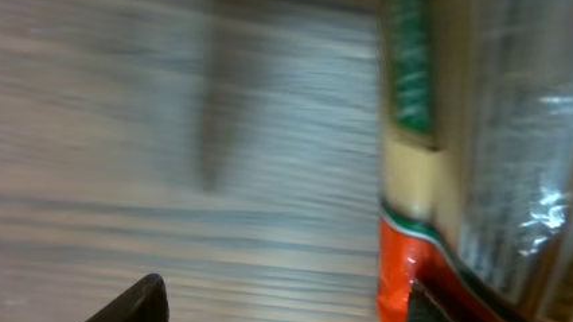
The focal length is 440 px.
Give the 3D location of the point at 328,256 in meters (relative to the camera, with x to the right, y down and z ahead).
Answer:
(0.011, 0.026, 0.119)

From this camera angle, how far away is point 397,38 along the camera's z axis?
0.072 metres

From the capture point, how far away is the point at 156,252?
0.127 m

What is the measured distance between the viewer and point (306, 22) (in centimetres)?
7.2

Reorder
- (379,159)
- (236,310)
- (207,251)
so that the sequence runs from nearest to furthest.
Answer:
(379,159), (207,251), (236,310)

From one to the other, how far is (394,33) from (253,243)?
6.9 centimetres

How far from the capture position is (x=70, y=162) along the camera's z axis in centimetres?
10.4

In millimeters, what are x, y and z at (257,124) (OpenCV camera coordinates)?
(-6, -8, 89)

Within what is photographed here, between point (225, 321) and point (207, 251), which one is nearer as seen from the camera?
point (207, 251)

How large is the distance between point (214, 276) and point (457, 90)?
0.296 ft

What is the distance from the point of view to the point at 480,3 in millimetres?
65

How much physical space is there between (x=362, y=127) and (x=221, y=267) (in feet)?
0.215

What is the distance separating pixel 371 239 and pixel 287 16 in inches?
2.47

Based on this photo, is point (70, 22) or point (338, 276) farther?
point (338, 276)

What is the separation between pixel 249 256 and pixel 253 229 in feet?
0.041

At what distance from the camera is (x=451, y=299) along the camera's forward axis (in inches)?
3.21

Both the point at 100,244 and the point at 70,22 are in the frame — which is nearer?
the point at 70,22

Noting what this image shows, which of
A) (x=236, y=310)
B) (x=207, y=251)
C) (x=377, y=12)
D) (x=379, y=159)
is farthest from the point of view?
(x=236, y=310)

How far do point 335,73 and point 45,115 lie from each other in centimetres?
6.4

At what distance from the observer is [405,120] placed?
0.267 ft

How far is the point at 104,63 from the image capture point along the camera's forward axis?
0.083m

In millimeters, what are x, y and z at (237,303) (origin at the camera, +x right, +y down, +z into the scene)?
(-16, 46, 143)

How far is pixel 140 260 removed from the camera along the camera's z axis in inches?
5.15
